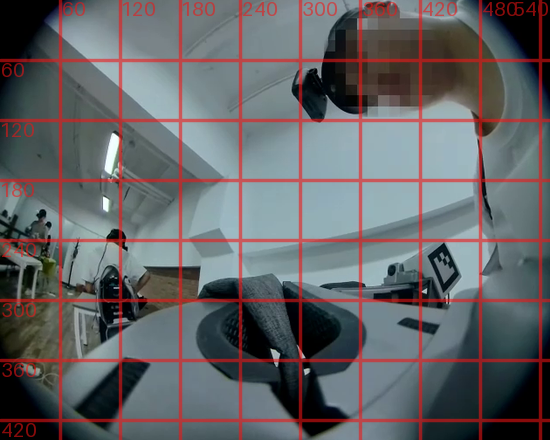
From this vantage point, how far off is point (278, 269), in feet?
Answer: 3.0
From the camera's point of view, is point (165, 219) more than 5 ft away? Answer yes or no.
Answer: Yes
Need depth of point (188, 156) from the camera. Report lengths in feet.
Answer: 3.1
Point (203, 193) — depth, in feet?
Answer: 4.1
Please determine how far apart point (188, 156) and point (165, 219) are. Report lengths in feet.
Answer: 7.0
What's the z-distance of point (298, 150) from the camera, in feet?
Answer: 3.7
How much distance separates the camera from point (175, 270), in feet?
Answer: 5.4
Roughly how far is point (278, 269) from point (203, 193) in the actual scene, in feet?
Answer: 3.4
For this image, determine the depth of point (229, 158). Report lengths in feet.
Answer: 4.3
